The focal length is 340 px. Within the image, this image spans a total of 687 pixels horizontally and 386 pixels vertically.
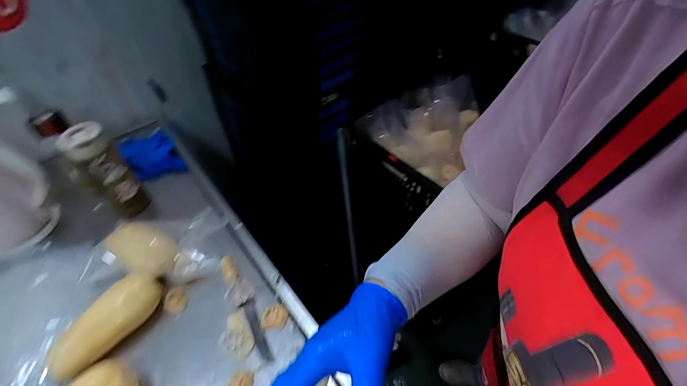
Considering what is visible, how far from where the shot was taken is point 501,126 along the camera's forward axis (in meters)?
0.348

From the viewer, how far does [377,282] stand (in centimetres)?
32.8

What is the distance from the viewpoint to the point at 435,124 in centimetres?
93.5

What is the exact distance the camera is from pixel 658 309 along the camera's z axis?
0.651ft

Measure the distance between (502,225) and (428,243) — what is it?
0.296 ft

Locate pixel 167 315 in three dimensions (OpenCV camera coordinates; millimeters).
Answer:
(-308, 215, 596)

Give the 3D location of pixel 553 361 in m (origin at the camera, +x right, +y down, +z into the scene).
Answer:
(0.148, 0.119, 0.239)

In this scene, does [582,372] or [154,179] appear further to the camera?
[154,179]

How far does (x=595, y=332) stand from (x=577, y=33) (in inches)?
7.85

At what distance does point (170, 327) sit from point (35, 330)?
8.36 inches

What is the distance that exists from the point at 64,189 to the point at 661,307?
1010 millimetres

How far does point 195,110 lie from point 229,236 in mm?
576

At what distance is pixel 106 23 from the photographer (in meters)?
0.877

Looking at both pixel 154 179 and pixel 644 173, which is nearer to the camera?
pixel 644 173

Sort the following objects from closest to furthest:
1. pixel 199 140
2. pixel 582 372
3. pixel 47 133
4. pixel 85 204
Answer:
1. pixel 582 372
2. pixel 47 133
3. pixel 85 204
4. pixel 199 140

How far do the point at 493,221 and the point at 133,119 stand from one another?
105.5 centimetres

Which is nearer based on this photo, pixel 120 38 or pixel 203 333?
pixel 203 333

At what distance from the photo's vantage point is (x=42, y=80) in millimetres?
883

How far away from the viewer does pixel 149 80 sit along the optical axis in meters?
0.979

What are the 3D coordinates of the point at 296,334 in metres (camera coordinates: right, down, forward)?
(-0.074, 0.224, 0.538)

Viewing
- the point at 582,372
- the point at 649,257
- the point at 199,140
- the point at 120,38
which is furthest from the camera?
the point at 199,140

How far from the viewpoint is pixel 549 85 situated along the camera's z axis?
261 mm

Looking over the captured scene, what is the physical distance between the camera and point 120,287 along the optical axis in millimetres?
551
